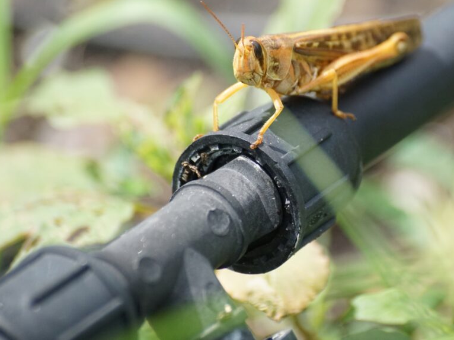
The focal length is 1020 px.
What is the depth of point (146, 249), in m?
0.183
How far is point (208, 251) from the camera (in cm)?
18.8
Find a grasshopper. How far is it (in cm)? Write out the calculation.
Position in the image: (315, 61)
Edge pixels: (215, 99), (421, 35)
Size in the image = √((421 − 215)² + (99 − 35)²) = 216 px
Actual size ≈ 5.2 cm
Distance = focal length × actual size / size in the image = 1020 × 5.2 / 216 = 24.6 cm
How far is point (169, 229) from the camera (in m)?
0.187
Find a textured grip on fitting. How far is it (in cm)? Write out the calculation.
Position in the image: (290, 170)
Edge pixels: (180, 157), (358, 183)
Size in the image = √((358 − 180)² + (183 − 157)²) = 180 px
Actual size ≈ 3.6 cm
Distance = focal length × actual size / size in the image = 1020 × 3.6 / 180 = 20.4 cm
